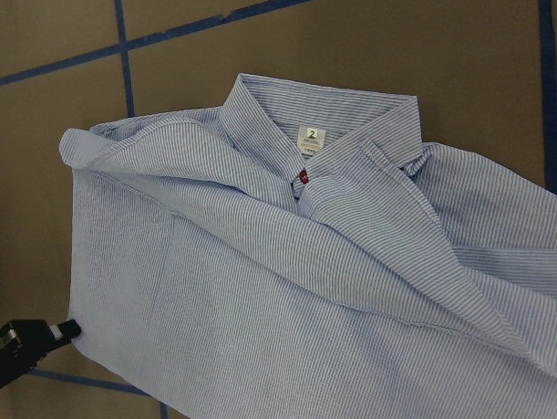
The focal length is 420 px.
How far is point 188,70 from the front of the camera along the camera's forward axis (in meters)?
0.42

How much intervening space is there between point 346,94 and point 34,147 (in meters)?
0.41

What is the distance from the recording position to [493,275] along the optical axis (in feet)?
1.04

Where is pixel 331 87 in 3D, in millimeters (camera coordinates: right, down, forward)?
(45, -104, 358)

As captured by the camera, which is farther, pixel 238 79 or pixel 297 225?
pixel 238 79

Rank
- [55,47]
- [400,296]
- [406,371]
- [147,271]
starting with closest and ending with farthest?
[400,296], [406,371], [147,271], [55,47]

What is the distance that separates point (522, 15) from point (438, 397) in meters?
0.30

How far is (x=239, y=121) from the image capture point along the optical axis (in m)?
0.38

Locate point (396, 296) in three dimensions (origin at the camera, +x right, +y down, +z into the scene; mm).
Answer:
(89, 66, 319)

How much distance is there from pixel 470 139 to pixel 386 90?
77 millimetres

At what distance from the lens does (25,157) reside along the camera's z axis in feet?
1.77

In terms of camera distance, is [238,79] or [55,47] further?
[55,47]

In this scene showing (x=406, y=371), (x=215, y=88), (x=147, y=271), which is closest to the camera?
(x=406, y=371)

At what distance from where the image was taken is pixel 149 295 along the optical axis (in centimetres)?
45.6

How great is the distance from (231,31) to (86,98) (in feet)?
0.66

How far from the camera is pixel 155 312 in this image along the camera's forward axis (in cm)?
45.5

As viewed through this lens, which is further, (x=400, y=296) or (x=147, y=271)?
(x=147, y=271)

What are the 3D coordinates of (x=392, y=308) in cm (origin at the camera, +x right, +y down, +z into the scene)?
(8.8, 7.6, 32.7)

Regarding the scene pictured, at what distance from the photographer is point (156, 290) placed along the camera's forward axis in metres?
0.45

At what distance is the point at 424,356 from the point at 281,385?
133 mm

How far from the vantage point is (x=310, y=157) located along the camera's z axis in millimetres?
365

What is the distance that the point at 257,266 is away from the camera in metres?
0.39

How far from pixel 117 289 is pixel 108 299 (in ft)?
0.06
